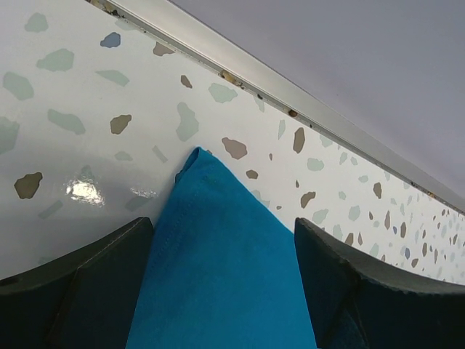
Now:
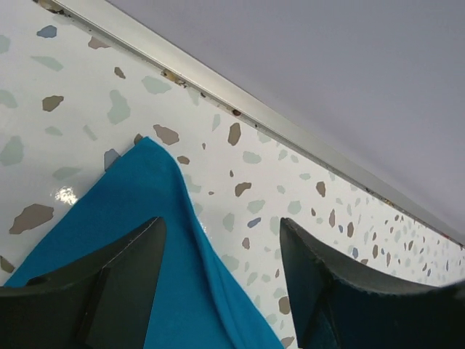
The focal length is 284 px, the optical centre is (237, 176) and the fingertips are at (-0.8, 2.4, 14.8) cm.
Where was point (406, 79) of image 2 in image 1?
out of view
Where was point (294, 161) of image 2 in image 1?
[354, 164]
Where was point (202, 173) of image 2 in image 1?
[270, 187]
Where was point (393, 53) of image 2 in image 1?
out of view
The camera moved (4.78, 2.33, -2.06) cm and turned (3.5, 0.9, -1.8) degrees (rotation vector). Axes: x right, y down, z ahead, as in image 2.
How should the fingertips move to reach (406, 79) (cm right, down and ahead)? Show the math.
Same point in image 1: out of view, so can't triangulate
Estimated depth ≈ 20.1 cm
Right of the camera ≈ 12.1 cm
Down from the camera ≈ -7.0 cm
Offset = (right, down, depth) - fingertips = (12.1, -7.0, 20.1) - (-0.8, 2.4, 14.8) = (12.9, -9.4, 5.3) cm
Would the fingertips close on that exact spot? no
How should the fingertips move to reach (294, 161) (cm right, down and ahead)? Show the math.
Same point in image 1: (354, 164)
Lens distortion: small
With the camera's turn undone = (354, 164) rotated by (-3.5, -0.9, 1.8) degrees = (349, 185)
Parallax in x = 349 - 294 = 55 px
Pixels from centre = 349 - 237 = 112 px
Depth = (focal length · move right - pixels from centre · move ahead) / parallax = (284 · 4.78 - 112 · (-2.06)) / 55 = (1357.52 - (-230.72)) / 55 = 1588.24 / 55 = 28.9 cm
Right of the camera = (x - centre x) · depth / focal length = (294 - 237) · 28.9 / 284 = 5.8 cm
Down from the camera = (y - centre y) · depth / focal length = (161 - 176) · 28.9 / 284 = -1.5 cm
Offset = (right, down, depth) - fingertips = (5.8, -1.5, 28.9) - (-0.8, 2.4, 14.8) = (6.6, -3.9, 14.1) cm
Would the fingertips close on that exact spot? no
